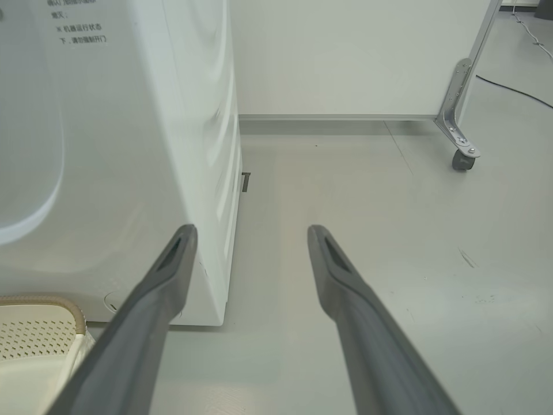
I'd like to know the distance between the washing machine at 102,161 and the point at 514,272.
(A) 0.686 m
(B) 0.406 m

A

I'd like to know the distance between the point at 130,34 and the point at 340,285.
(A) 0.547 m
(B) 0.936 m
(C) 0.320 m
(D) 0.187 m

D

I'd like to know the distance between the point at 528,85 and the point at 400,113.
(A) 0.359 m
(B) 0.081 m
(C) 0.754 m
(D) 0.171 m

C

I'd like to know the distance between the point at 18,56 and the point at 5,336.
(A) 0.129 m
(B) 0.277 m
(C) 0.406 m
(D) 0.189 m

C

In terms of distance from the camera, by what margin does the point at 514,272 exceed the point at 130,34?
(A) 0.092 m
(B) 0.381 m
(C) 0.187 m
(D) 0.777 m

B

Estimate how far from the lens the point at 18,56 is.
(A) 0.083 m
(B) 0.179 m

B

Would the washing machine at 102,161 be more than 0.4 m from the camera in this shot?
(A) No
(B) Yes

A

